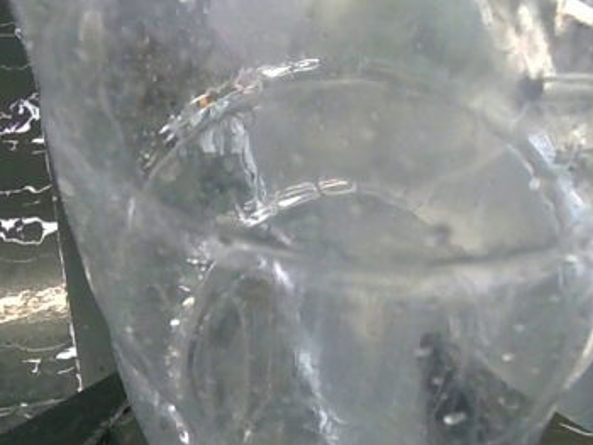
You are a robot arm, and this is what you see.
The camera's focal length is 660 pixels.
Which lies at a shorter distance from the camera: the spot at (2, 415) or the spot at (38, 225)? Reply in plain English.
In this photo, of the spot at (2, 415) and the spot at (38, 225), the one closer to the camera is the spot at (2, 415).
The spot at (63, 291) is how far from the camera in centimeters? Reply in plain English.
In camera coordinates, the spot at (63, 291) has a depth of 49.0 centimetres.
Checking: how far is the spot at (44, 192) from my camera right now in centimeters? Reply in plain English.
The spot at (44, 192) sits 53.1 centimetres from the camera.
